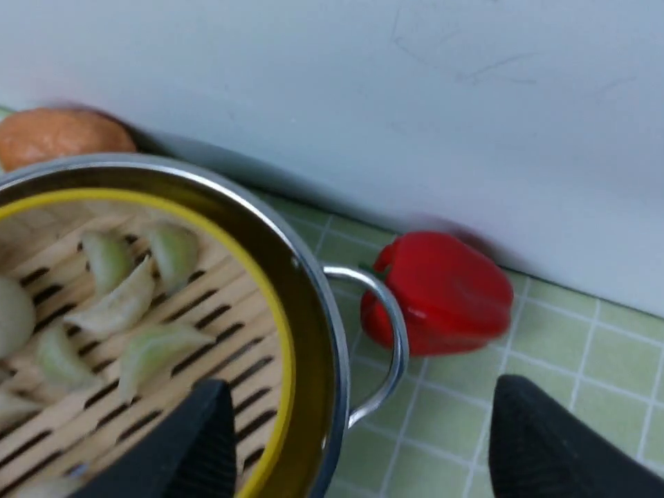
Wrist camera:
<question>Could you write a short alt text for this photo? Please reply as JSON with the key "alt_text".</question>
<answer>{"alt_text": "A round metal container with a slatted base and pale green wedges, next to a red bell pepper on a green tiled surface"}</answer>
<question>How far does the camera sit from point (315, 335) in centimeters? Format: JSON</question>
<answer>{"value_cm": 32.9}</answer>
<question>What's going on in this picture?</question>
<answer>A round metal container with a loop handle holds pale wedge-shaped pieces on a slatted base, with a red pepper-like object beside it on a green surface with a pale grid, and dark gripper tips at the bottom edge.</answer>
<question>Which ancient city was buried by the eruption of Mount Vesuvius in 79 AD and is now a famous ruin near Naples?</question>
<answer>The city was Pompeii.</answer>
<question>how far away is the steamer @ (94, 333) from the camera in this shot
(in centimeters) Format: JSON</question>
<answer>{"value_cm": 30.6}</answer>
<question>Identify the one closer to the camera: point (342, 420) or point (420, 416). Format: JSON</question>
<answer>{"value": "point (342, 420)"}</answer>
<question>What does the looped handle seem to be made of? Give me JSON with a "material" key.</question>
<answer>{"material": "metal"}</answer>
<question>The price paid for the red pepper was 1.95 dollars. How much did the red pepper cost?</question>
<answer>1.95 dollars</answer>
